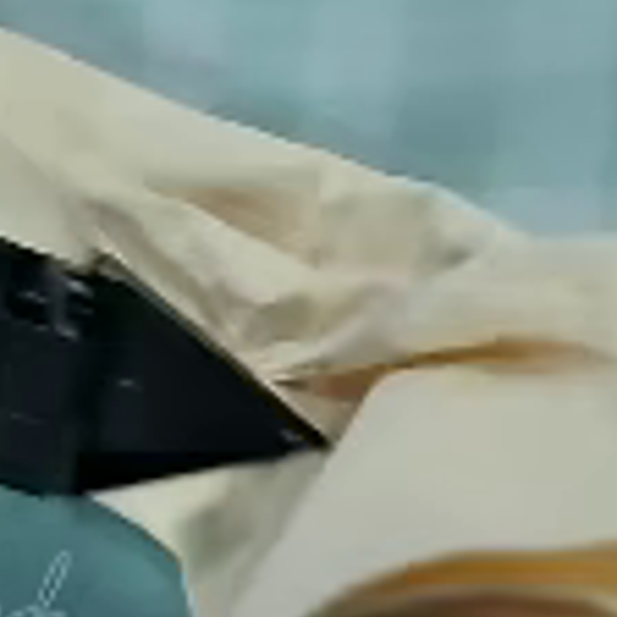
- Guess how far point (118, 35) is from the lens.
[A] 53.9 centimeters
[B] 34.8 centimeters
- A
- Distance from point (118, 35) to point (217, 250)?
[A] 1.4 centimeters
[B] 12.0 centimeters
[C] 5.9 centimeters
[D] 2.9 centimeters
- B
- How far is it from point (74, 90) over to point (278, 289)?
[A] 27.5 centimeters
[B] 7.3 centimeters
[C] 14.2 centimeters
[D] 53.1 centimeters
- C
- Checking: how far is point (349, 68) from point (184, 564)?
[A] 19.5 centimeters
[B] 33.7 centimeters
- A
